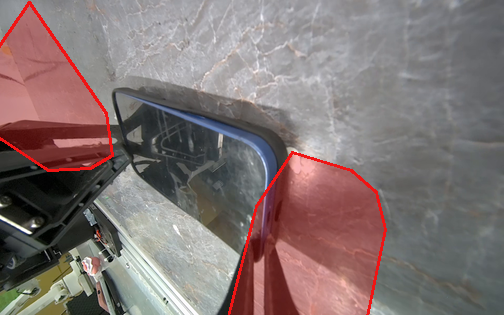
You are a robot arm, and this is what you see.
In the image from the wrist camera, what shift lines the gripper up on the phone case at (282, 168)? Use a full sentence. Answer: The end effector points straight at the phone case at (282, 168) after shifting 1.2 centimetres to the right and 4.4 centimetres up.
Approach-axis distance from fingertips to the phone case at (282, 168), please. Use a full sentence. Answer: Along where the gripper points, the separation between its tips and the phone case at (282, 168) is 0.8 centimetres.
